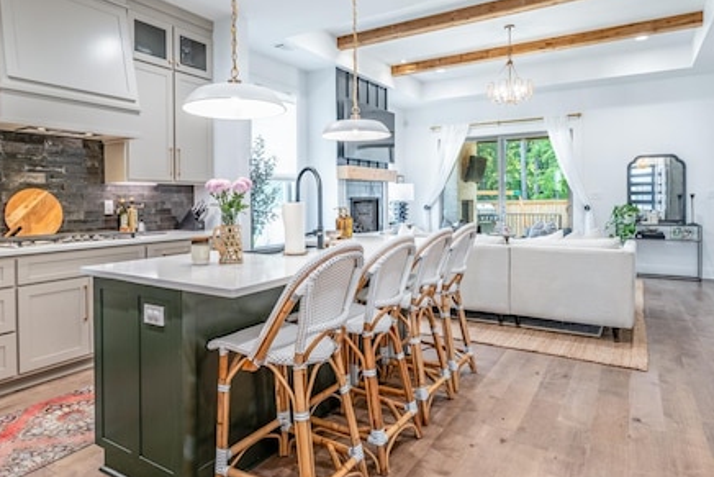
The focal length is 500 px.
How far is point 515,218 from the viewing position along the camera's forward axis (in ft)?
27.6

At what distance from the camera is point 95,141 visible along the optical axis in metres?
4.02

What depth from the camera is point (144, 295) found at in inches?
78.1

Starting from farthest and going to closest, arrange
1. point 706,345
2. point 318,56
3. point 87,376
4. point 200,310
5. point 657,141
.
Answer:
point 657,141 > point 318,56 > point 706,345 > point 87,376 > point 200,310

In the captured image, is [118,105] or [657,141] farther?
[657,141]

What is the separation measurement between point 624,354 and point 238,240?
10.0ft

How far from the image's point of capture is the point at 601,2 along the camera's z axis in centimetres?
507

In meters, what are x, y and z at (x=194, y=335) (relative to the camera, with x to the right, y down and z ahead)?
(-0.62, 0.36, 1.93)

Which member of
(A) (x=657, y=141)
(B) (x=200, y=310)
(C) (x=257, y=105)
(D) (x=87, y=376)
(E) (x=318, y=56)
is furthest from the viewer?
(A) (x=657, y=141)

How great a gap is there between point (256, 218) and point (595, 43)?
456cm

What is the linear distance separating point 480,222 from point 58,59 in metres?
6.87

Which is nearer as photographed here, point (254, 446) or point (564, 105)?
point (254, 446)

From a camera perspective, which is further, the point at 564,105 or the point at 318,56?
the point at 564,105

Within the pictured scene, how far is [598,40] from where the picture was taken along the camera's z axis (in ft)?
19.4

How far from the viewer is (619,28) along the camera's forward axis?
581 centimetres

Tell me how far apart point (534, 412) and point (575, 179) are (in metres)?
5.66

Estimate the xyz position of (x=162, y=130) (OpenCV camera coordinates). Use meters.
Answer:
(-1.68, -0.94, 4.23)

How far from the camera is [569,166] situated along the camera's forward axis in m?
7.76

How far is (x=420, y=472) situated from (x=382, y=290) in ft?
2.60

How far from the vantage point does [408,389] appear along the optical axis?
8.32 feet

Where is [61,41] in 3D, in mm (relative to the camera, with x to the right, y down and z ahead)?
(-2050, -1362, 3320)

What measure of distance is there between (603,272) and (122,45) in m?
4.20

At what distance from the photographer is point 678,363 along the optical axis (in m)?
3.70
